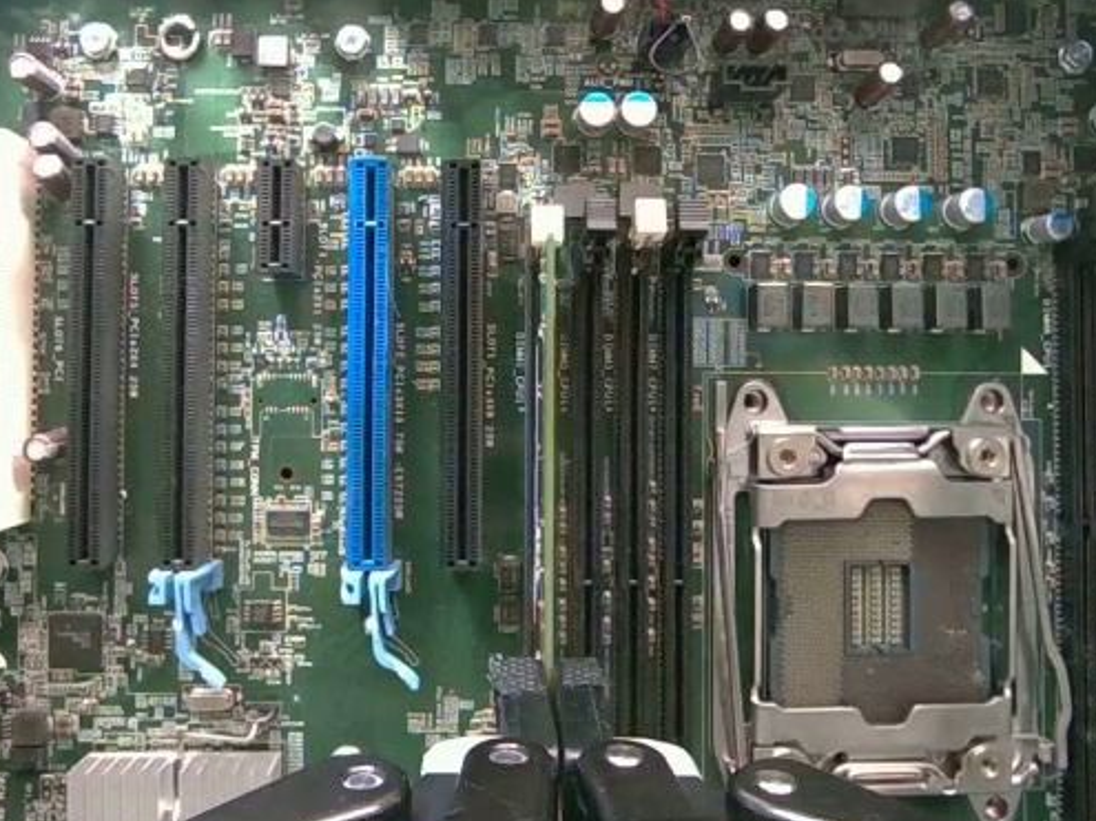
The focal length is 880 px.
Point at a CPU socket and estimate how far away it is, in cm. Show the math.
Pixel: (888, 671)
Opposite edges: (711, 602), (1046, 605)
Size in the image = √((1046 − 711)² + (605 − 602)²) = 335 px
True size ≈ 7.8 cm
Depth = focal length × true size / size in the image = 880 × 7.8 / 335 = 20.5 cm
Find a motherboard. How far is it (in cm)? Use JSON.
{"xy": [370, 348], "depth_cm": 19.4}
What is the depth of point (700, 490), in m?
0.20
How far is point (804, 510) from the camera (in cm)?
19.5
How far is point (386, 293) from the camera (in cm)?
19.3
